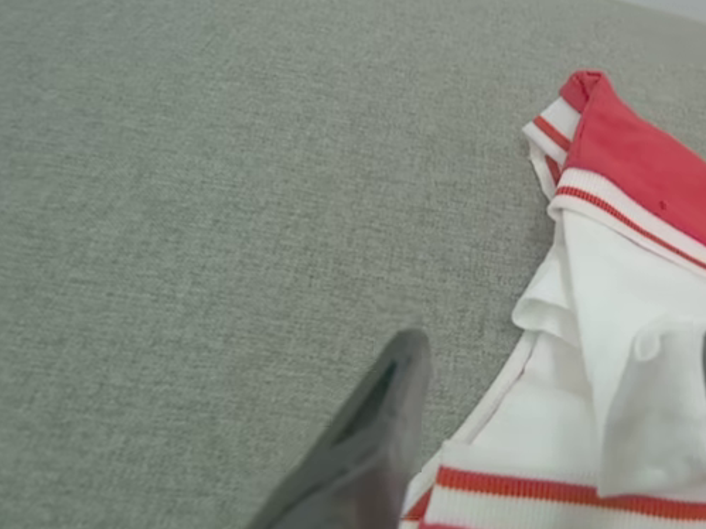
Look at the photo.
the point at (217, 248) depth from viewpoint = 186 mm
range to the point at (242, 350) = 165 mm
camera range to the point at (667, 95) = 263 mm
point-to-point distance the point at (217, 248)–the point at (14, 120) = 74 mm
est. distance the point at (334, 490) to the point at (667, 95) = 243 mm
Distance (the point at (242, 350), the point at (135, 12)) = 161 mm
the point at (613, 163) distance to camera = 201 mm
